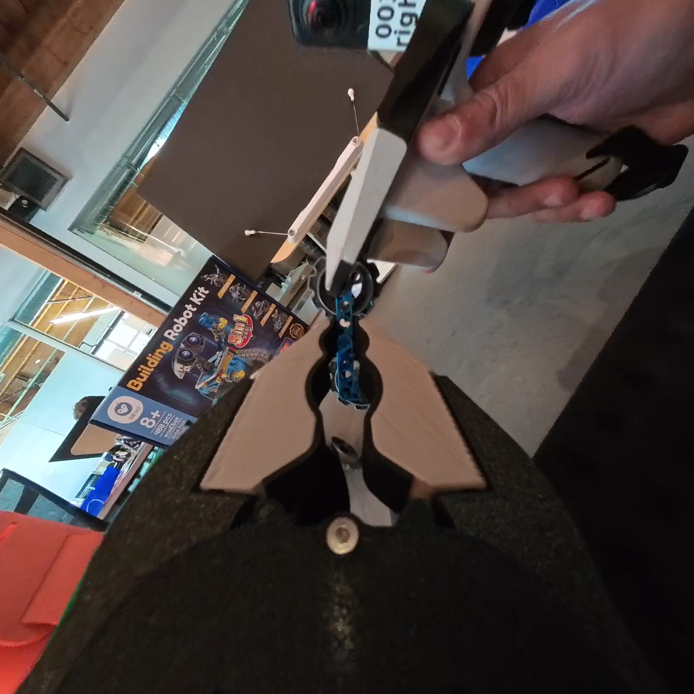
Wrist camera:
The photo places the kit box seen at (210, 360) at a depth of 0.5m.
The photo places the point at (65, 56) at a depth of 2.7m.
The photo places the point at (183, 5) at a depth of 3.0m.
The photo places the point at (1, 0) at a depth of 2.4m.
